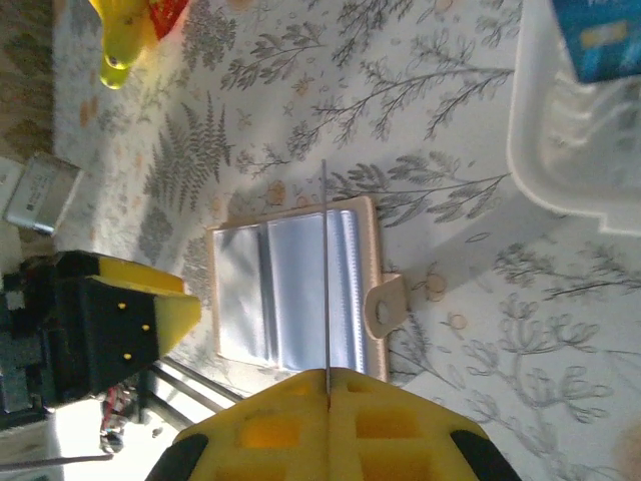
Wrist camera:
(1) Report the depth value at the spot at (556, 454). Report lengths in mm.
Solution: 155
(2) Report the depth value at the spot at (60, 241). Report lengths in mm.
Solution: 617
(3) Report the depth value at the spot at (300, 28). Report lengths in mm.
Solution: 246
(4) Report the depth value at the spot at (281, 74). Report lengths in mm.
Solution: 258
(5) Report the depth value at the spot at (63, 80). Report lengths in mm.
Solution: 589
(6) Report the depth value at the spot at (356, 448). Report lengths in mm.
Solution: 60
